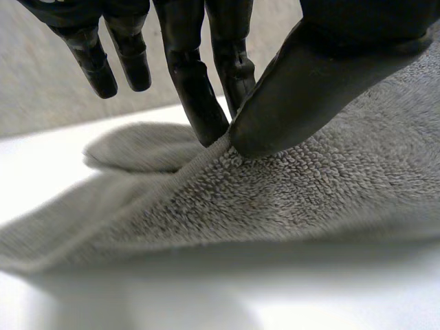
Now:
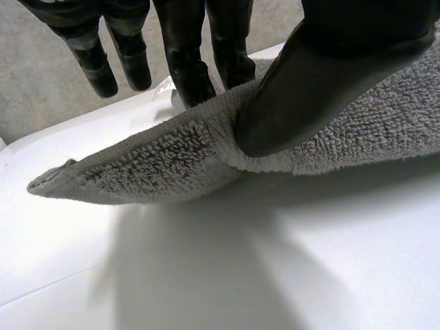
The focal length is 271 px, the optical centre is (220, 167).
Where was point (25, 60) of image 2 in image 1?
out of view
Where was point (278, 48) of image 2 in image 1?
[162, 112]
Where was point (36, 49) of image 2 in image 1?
out of view
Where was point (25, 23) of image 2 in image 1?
out of view
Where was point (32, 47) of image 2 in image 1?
out of view
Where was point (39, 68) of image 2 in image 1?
out of view
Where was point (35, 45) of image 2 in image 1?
out of view
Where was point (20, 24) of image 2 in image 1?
out of view
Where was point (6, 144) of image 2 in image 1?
out of view
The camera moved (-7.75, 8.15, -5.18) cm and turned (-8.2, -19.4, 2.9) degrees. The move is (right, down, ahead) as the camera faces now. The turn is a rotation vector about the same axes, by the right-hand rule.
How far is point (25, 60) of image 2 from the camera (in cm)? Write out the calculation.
In image 1: out of view, so can't triangulate
Depth ≈ 55.4 cm
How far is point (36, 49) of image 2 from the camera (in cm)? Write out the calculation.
In image 1: out of view, so can't triangulate
Depth ≈ 55.1 cm
